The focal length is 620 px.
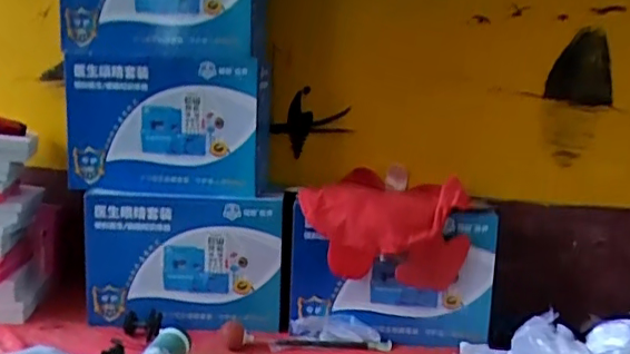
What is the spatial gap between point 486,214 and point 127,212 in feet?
2.675

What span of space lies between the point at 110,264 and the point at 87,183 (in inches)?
8.18

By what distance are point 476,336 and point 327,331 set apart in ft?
1.181

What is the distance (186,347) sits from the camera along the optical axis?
1.291m

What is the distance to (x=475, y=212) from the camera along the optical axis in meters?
1.434

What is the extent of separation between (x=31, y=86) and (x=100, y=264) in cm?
55.6

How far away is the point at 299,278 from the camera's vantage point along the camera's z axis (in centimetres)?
142.0

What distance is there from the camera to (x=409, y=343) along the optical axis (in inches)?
55.96

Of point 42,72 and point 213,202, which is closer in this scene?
point 213,202

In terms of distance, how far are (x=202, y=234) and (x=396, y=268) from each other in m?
0.449

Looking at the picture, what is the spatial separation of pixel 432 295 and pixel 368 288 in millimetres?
154

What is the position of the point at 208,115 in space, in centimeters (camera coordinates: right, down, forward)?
(-23.7, -13.8, 138.3)

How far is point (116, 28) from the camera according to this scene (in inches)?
54.88

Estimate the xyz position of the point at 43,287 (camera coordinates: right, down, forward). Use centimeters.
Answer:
(-68.0, 27.8, 155.5)

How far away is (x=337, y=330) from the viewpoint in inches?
55.41

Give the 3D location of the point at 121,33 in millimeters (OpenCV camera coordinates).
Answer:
(-435, -322, 1394)

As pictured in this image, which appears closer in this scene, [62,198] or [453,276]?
[453,276]

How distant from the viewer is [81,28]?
138.9cm

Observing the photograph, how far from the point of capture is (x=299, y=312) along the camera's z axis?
1.428m

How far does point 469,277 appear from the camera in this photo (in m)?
1.423
